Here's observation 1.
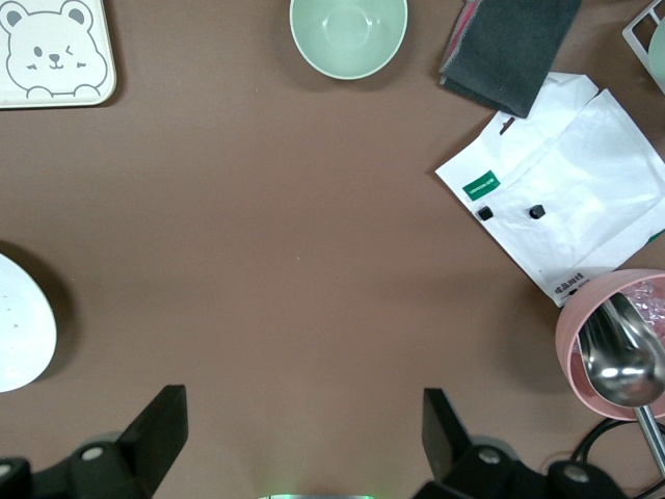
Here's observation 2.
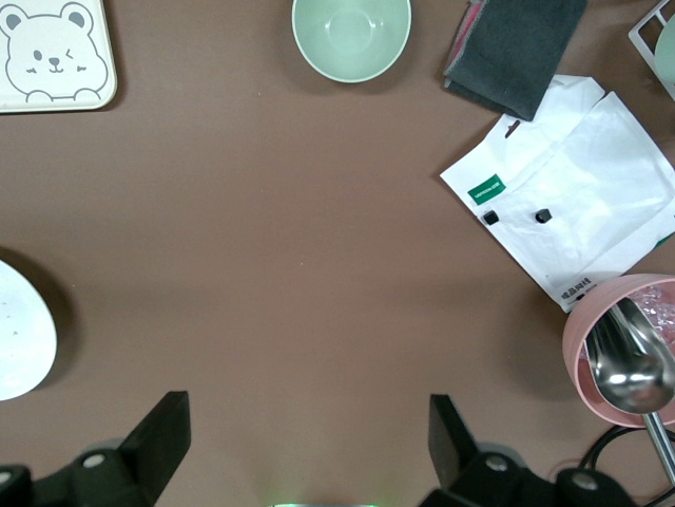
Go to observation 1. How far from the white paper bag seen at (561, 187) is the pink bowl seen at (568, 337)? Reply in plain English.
~18.5 centimetres
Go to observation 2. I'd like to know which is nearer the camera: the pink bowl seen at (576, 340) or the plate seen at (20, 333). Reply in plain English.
the pink bowl
